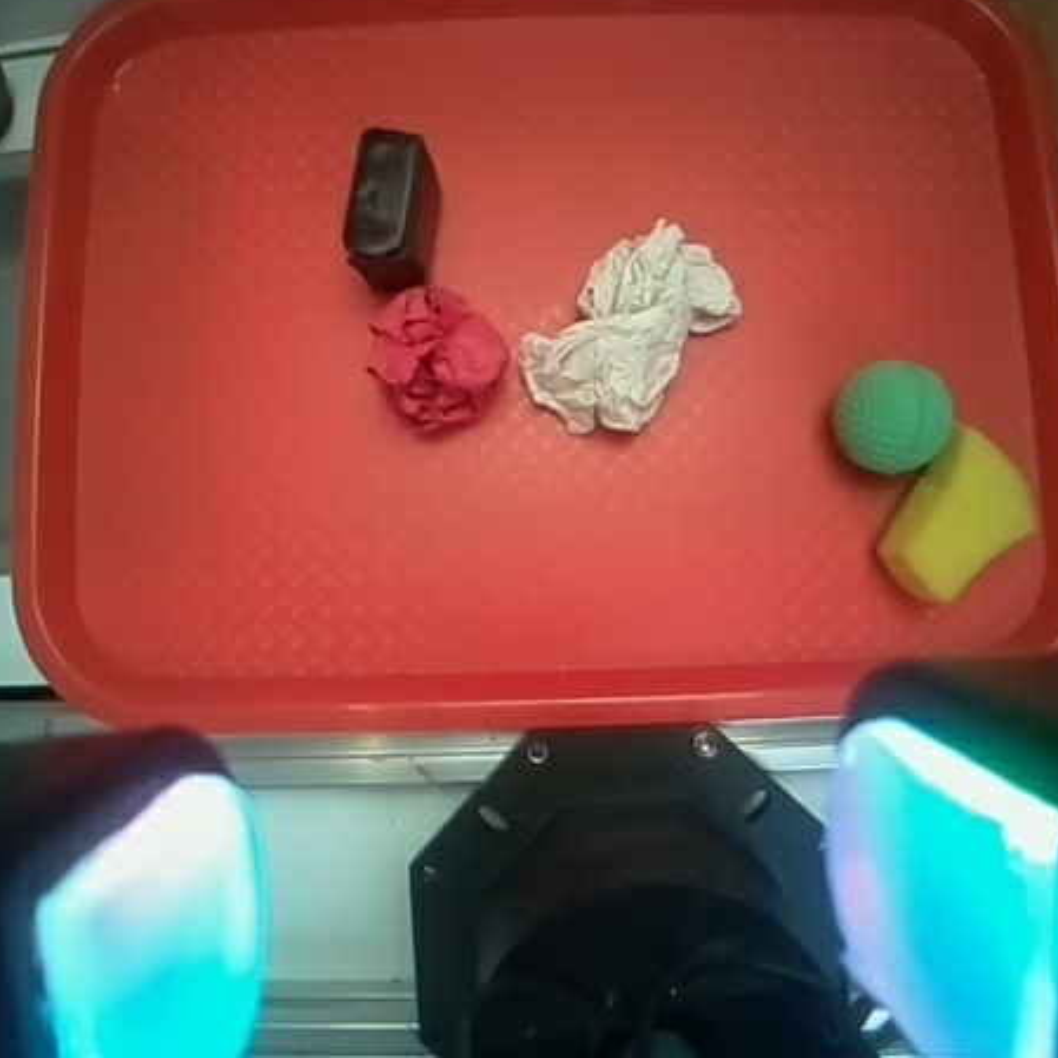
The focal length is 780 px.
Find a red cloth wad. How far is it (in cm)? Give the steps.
Pixel: (434, 361)
Edges: (382, 307), (484, 409)
Size in pixels = sqrt((484 - 382)^2 + (409 - 307)^2) = 144 px
Physical size ≈ 5.2 cm
Depth = focal length * physical size / size in pixels = 780 * 5.2 / 144 = 28.2 cm
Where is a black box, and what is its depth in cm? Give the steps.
Pixel: (394, 196)
Edges: (382, 290), (402, 134)
Size in pixels = sqrt((402 - 382)^2 + (290 - 134)^2) = 157 px
Physical size ≈ 5.6 cm
Depth = focal length * physical size / size in pixels = 780 * 5.6 / 157 = 27.8 cm
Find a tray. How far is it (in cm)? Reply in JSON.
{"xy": [550, 611], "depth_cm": 29.5}
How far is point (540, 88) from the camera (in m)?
0.311
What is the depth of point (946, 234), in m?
0.309
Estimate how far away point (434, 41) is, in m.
0.314
